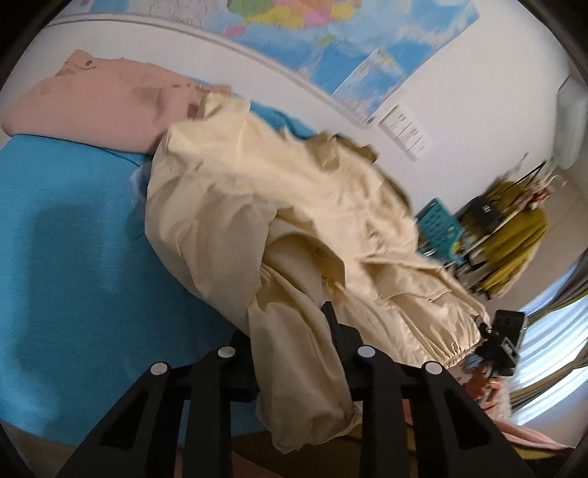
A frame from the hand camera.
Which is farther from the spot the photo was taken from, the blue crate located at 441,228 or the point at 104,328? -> The blue crate located at 441,228, I'd say.
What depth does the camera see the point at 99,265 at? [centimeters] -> About 13.5 cm from the camera.
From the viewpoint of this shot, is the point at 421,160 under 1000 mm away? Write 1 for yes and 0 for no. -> 1
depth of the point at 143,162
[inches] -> Close to 8.4 in.
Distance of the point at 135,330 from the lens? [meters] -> Estimated at 0.135 m.
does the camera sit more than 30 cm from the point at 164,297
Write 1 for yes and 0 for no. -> 0
